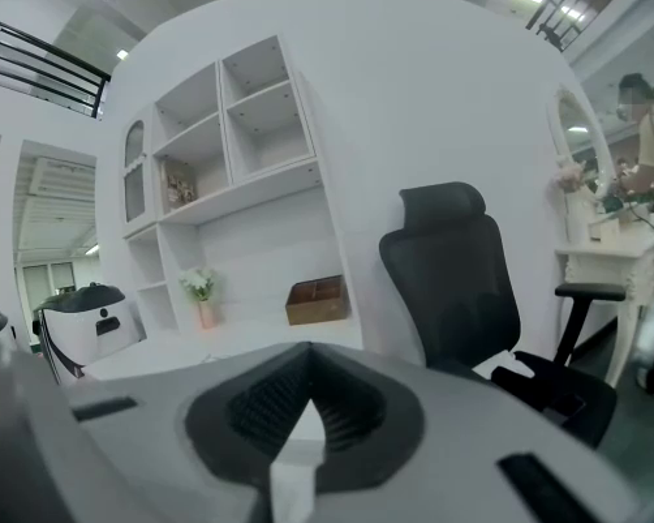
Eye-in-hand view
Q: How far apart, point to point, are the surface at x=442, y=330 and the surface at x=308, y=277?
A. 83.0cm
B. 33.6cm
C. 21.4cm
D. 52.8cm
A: D. 52.8cm
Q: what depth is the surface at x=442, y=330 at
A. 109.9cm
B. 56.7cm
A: B. 56.7cm
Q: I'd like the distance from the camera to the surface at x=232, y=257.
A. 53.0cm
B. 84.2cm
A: B. 84.2cm
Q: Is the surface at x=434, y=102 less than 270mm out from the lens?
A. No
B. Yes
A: A. No
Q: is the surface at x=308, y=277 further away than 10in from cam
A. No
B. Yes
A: B. Yes
